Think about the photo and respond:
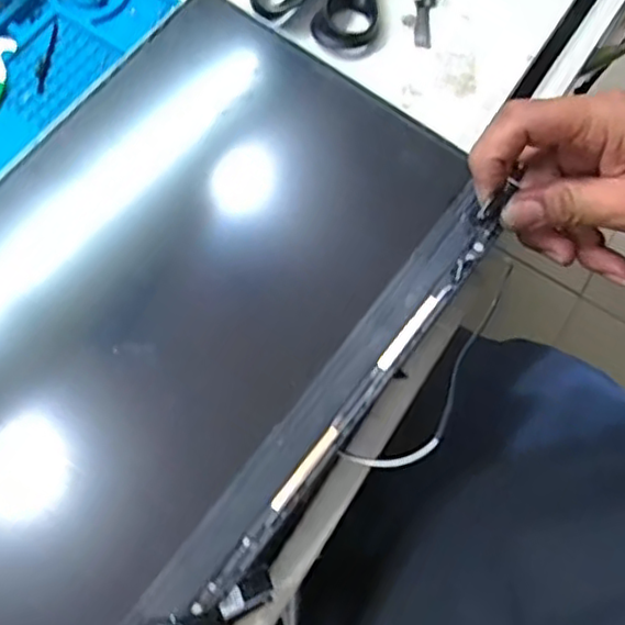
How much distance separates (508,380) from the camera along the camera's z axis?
562 millimetres

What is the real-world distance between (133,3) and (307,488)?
0.985 ft

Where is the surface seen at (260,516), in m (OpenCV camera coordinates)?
(-0.024, 0.091, 0.331)

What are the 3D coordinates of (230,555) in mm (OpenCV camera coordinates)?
(-37, 106, 326)

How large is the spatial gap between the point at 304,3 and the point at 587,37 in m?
0.189

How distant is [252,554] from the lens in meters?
0.319

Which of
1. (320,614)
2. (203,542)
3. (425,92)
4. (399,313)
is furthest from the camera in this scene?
(320,614)

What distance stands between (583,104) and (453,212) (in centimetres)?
8.1

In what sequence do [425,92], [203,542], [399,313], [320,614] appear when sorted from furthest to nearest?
[320,614] > [425,92] > [399,313] > [203,542]

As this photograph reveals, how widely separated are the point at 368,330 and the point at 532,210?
10.0 cm

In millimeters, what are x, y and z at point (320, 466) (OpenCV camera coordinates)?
(3, 69, 331)

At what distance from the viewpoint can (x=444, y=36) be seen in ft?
1.379

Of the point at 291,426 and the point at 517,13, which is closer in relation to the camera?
the point at 291,426

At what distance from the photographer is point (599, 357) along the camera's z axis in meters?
1.159

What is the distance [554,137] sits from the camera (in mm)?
332

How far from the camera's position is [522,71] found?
418 mm

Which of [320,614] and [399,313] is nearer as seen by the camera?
[399,313]

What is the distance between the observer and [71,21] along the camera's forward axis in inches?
16.37

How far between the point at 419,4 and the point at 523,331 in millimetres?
827

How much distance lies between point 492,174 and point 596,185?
0.163ft

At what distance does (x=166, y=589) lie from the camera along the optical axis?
1.042 feet

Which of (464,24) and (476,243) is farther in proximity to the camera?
(464,24)

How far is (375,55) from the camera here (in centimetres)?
41.1
